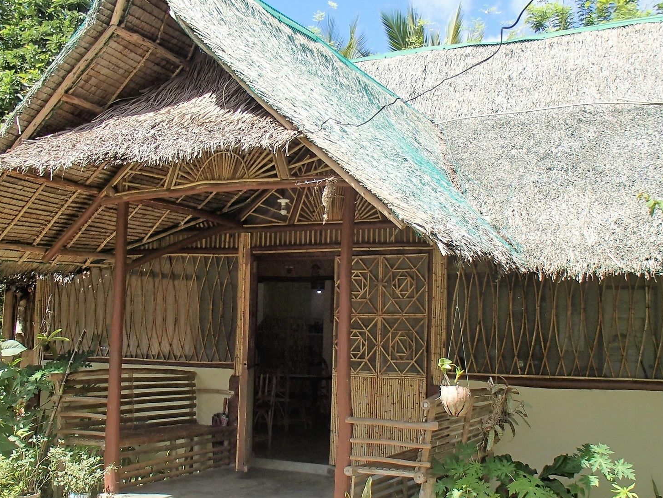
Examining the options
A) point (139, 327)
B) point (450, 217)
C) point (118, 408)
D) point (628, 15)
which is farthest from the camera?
point (628, 15)

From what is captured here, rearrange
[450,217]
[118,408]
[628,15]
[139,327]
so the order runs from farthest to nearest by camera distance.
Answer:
1. [628,15]
2. [139,327]
3. [118,408]
4. [450,217]

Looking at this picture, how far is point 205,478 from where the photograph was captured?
6.34 meters

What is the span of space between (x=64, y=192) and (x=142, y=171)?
77 centimetres

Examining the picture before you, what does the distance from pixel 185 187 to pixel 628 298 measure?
3674 millimetres

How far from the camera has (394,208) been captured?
4.04 m

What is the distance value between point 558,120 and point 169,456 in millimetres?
4971

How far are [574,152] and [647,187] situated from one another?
0.96m

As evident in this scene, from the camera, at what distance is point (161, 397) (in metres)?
6.86

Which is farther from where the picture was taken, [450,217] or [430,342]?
[430,342]

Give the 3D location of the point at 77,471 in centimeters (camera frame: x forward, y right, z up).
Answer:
(549, -197, -173)

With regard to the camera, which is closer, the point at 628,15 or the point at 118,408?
the point at 118,408

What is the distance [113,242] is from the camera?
7.38 meters

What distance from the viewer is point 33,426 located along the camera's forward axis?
5.89 meters

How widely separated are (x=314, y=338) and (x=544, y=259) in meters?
6.16

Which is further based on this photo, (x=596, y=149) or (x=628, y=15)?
(x=628, y=15)

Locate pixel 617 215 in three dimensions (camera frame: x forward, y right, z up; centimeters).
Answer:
(529, 219, 25)

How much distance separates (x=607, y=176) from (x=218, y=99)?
10.6ft

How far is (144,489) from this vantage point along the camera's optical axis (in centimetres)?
585

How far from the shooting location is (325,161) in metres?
4.27

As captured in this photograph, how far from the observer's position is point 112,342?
5896 mm

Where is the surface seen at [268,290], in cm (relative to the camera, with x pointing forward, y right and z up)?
(1107, -99, -66)

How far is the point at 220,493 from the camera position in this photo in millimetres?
5797
